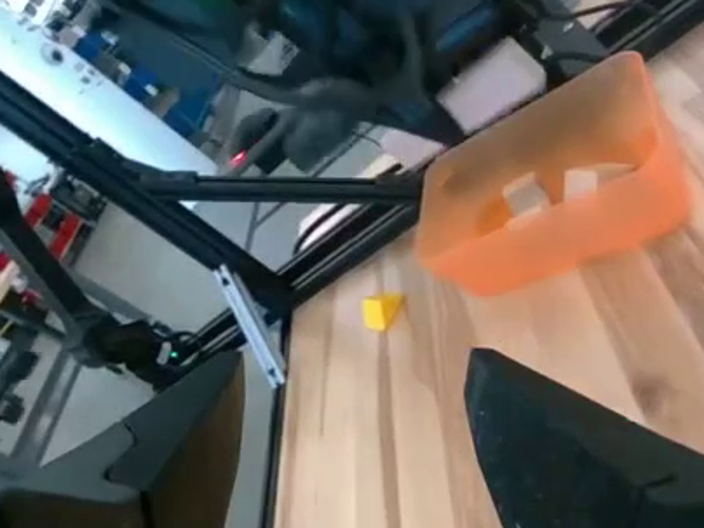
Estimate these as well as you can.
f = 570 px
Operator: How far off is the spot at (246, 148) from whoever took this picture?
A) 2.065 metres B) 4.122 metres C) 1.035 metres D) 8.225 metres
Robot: C
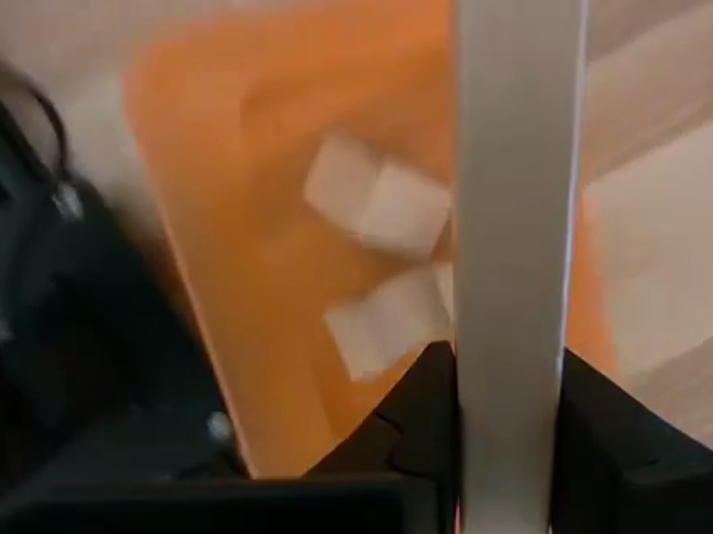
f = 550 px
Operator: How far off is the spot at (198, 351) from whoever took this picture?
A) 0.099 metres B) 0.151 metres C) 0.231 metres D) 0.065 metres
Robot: C
